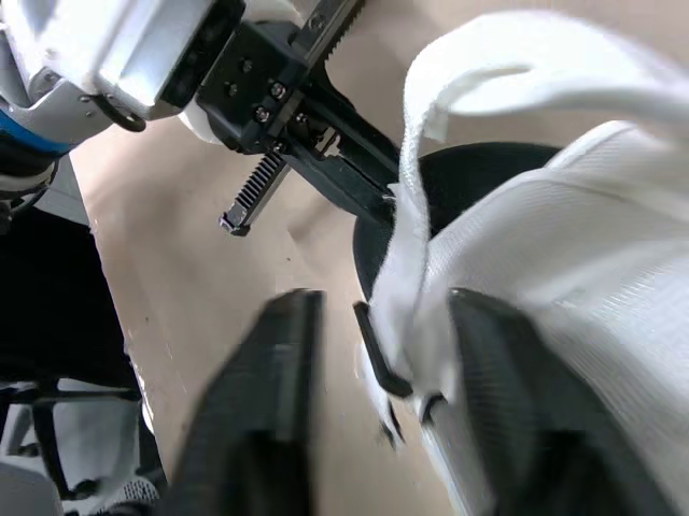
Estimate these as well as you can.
[request] Looking at this photo, what's the depth of pixel (213,296)?
[reply] 223 mm
[request] Looking at this photo, what's the depth of pixel (279,391)?
[reply] 64 mm
[request] Looking at this photo, what's the depth of pixel (158,291)?
[reply] 246 mm
[request] Looking at this photo, what's the depth of pixel (31,73)?
[reply] 170 mm
[request] Looking at this photo, what's the depth of pixel (140,38)?
[reply] 97 mm
[request] Looking at this photo, what's the depth of pixel (546,175)?
[reply] 97 mm
[request] What's the as-the-crow-flies distance from pixel (158,291) to pixel (140,38)?
[reply] 176 mm
